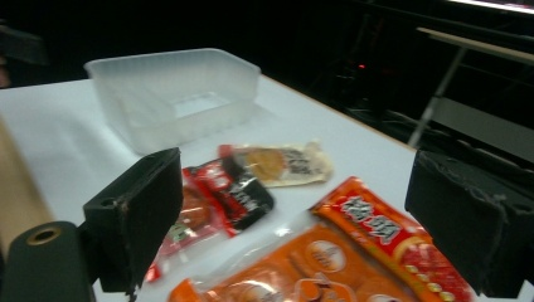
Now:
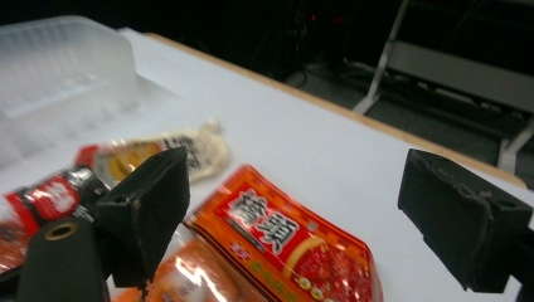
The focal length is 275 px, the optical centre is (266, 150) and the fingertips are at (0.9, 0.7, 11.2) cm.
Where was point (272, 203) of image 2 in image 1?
[377, 208]
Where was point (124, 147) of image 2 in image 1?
[253, 150]
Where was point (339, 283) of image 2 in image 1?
[440, 273]
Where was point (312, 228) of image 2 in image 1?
[412, 231]
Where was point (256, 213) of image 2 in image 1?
[364, 213]
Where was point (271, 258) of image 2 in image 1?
[381, 246]
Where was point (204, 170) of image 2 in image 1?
[317, 176]
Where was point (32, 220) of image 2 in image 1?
[205, 190]
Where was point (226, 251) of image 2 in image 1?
[348, 235]
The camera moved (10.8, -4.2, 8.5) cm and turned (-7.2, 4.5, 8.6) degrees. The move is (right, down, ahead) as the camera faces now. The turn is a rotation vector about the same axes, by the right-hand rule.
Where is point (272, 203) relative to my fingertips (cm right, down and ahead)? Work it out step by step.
Match in image 1: (377, 208)
Lens distortion: small
Corrected for the turn = (377, 208) rotated by (7.2, -4.5, -8.6) degrees = (356, 157)
Disparity in x = 356 - 272 = 84 px
Pixels from centre = 356 - 266 = 90 px
Depth = (focal length * move right - pixels from centre * move ahead) / disparity = (275 * 10.8 - 90 * 8.5) / 84 = (2970 - 765) / 84 = 2205 / 84 = 26.2 cm
Right of the camera = (x - centre x) * depth / focal length = (272 - 266) * 26.2 / 275 = 0.6 cm
Down from the camera = (y - centre y) * depth / focal length = (203 - 150) * 26.2 / 275 = 5.0 cm
From the fingertips = (right, down, depth) - fingertips = (0.6, 5.0, 26.2) - (0.9, 0.7, 11.2) = (-0.3, 4.3, 15.0) cm
Between the fingers? no
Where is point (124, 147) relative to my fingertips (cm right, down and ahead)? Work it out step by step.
Match in image 1: (253, 150)
Lens distortion: small
Corrected for the turn = (253, 150) rotated by (7.2, -4.5, -8.6) degrees = (229, 119)
Disparity in x = 229 - 124 = 105 px
Pixels from centre = 229 - 266 = -37 px
Depth = (focal length * move right - pixels from centre * move ahead) / disparity = (275 * 10.8 - (-37) * 8.5) / 105 = (2970 - (-314.5)) / 105 = 3284.5 / 105 = 31.3 cm
Right of the camera: about -16.4 cm
Down from the camera: about -0.3 cm
From the fingertips = (right, down, depth) - fingertips = (-16.4, -0.3, 31.3) - (0.9, 0.7, 11.2) = (-17.3, -1.0, 20.1) cm
Between the fingers? no
